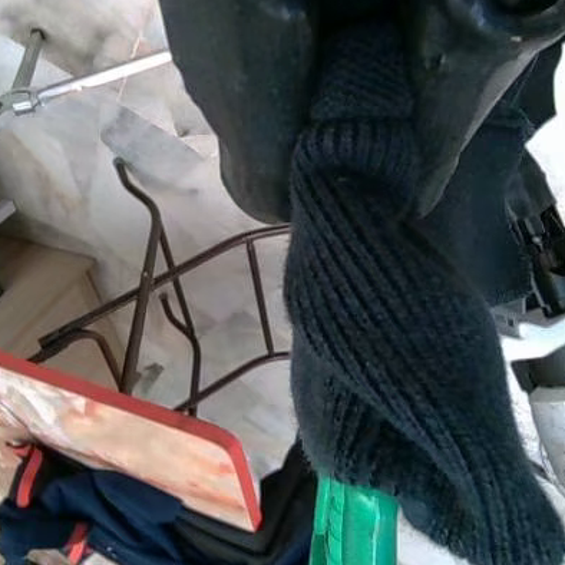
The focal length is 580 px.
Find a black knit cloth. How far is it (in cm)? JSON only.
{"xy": [397, 366], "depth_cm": 5.5}
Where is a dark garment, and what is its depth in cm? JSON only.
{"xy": [69, 508], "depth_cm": 77.7}
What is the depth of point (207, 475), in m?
0.669
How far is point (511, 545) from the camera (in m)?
0.058
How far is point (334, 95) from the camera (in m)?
0.061
